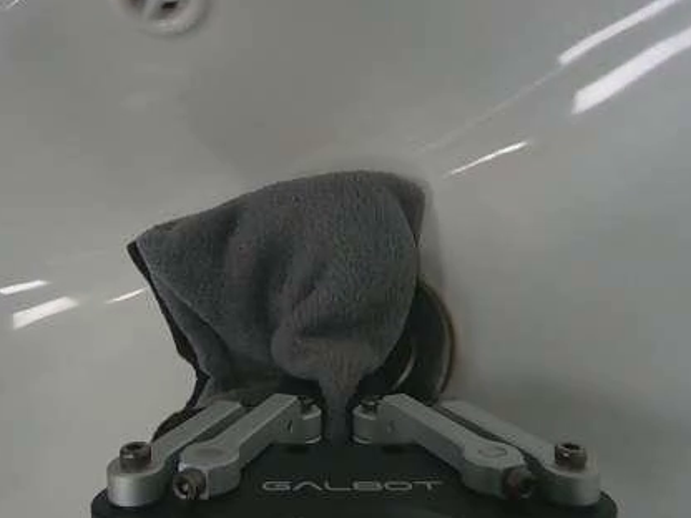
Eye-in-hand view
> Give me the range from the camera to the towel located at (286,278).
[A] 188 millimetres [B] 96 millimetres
[A] 188 millimetres
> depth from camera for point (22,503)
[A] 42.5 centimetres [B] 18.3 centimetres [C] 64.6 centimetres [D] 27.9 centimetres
[D] 27.9 centimetres
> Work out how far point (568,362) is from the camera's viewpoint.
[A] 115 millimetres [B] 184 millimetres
[B] 184 millimetres
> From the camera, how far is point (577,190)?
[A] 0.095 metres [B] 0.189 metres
[B] 0.189 metres
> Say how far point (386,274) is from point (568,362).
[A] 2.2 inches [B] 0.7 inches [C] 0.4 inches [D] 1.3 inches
[A] 2.2 inches
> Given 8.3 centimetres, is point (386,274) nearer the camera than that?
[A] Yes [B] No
[B] No
